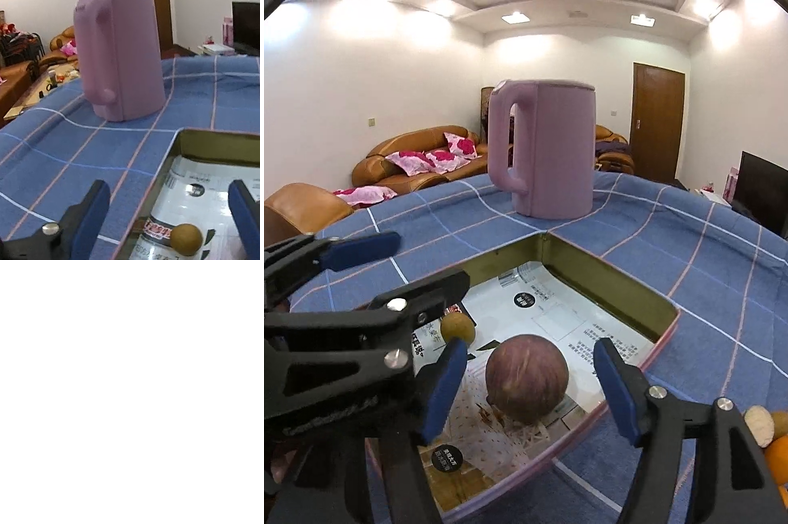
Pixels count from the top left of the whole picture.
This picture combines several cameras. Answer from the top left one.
Q1. Range to point (14, 77)? Use inches. Format: JSON
A1. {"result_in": 107.0}

Q2. Determine the distance from the tall pink kettle at pixel (123, 60) to point (31, 228). Use inches. Format: JSON
A2. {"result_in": 10.2}

Q3. Say the depth of the small round brown fruit at pixel (187, 239). Use inches. Format: JSON
A3. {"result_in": 5.8}

Q4. What's the distance from my viewpoint to point (31, 228)? Use inches. Format: JSON
A4. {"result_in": 7.9}

Q5. the tall pink kettle at pixel (123, 60) vs point (255, 17), which is further away
Format: JSON
A5. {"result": "point (255, 17)"}

Q6. Work out how far point (50, 48) is from the shallow metal tray at pixel (244, 141). Use inches. Format: JSON
A6. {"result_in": 155.7}

Q7. Which is closer to the camera if you compare point (202, 123) and the shallow metal tray at pixel (244, 141)? Format: JSON
A7. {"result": "shallow metal tray at pixel (244, 141)"}

Q8. Which has more distance from the camera: point (25, 223) or point (25, 168)? Format: JSON
A8. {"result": "point (25, 168)"}

